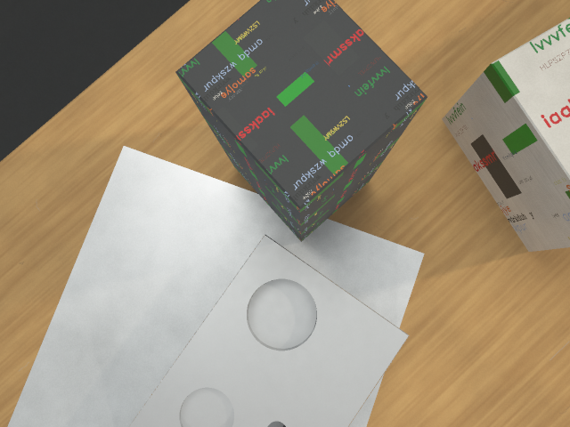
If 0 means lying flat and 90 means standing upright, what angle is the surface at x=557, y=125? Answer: 0 degrees.
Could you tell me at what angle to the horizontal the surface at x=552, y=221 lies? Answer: 90 degrees.
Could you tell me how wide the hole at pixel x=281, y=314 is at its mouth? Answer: 43 millimetres.
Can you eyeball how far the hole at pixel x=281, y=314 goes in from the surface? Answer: 10 millimetres.
